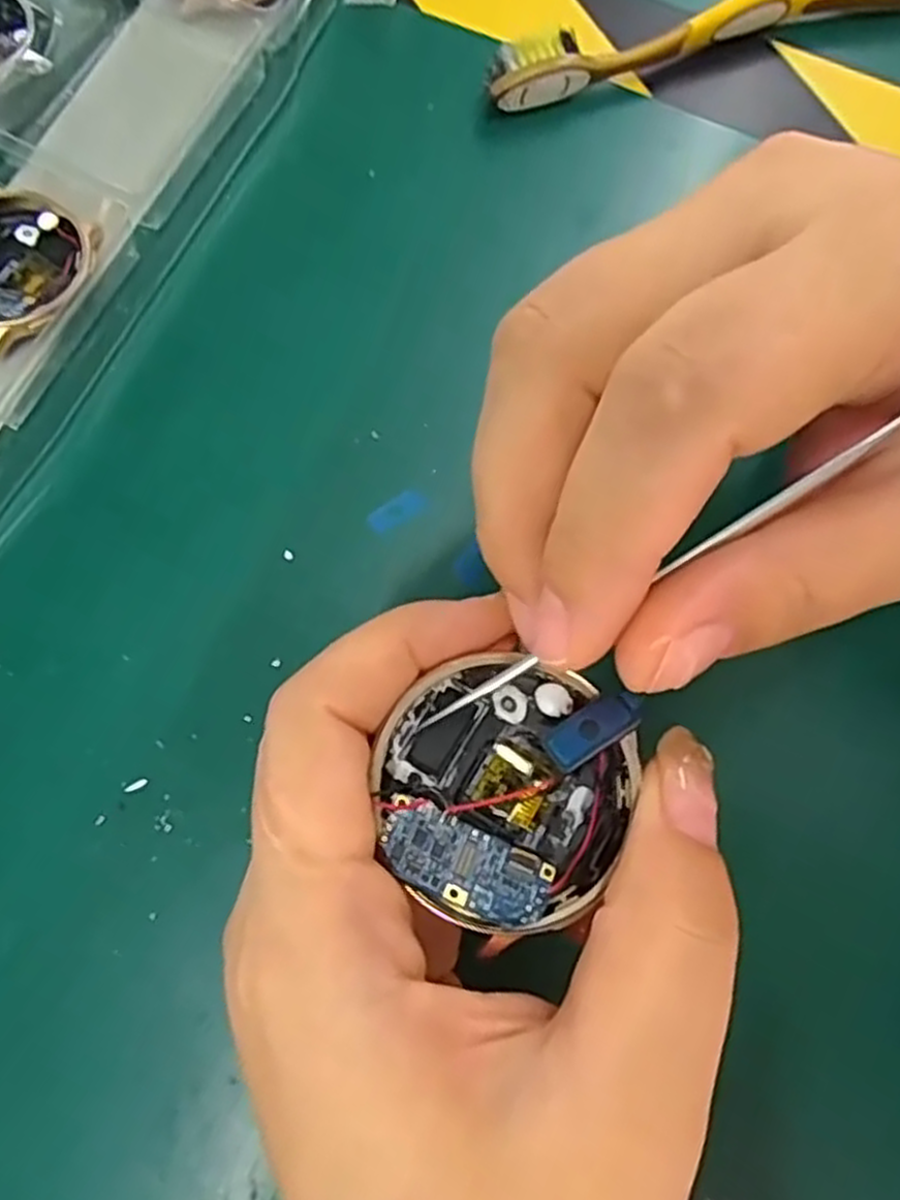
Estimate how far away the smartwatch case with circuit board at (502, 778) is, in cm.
13.2
